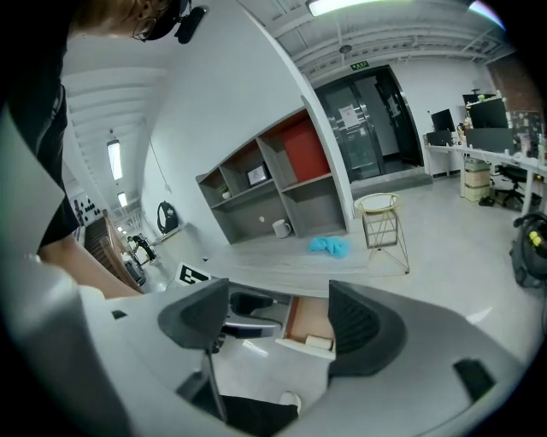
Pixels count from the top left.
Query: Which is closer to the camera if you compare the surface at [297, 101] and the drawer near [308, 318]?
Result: The drawer near [308, 318]
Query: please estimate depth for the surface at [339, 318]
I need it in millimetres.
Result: 66 mm
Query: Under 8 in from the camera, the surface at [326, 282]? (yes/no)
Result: No
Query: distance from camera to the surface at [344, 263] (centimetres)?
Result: 39.5 cm
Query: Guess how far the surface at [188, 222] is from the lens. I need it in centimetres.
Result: 161.2 cm
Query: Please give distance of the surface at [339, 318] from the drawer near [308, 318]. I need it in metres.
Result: 0.475 m
